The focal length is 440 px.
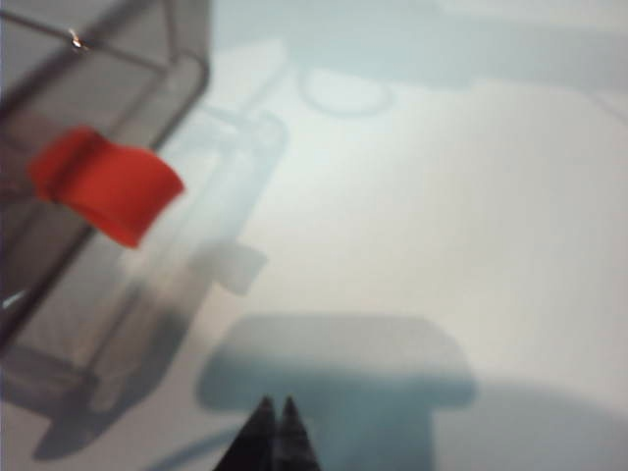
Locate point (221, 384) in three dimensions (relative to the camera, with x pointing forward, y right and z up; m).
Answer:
(0.137, -0.031, -0.045)

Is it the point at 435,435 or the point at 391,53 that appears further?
the point at 391,53

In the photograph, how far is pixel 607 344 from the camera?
0.528 ft

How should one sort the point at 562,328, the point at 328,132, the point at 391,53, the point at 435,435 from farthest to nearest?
1. the point at 391,53
2. the point at 328,132
3. the point at 562,328
4. the point at 435,435

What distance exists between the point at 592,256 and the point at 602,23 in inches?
8.32

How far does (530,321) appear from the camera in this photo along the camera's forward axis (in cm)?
16.3

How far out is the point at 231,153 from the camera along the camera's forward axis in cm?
19.2

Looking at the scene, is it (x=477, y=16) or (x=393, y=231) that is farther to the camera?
(x=477, y=16)

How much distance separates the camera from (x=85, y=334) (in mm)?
140

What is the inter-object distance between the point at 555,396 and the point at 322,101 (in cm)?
15.9

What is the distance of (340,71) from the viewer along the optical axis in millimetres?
236

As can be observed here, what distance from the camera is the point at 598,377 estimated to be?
0.153 metres

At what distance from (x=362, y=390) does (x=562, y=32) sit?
0.895 ft

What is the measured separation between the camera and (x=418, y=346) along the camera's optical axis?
0.498 feet

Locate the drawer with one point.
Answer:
[57,265]

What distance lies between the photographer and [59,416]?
0.126 metres

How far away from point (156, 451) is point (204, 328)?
0.124 ft

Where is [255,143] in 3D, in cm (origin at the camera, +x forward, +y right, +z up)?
(19.8, -3.0, 4.1)
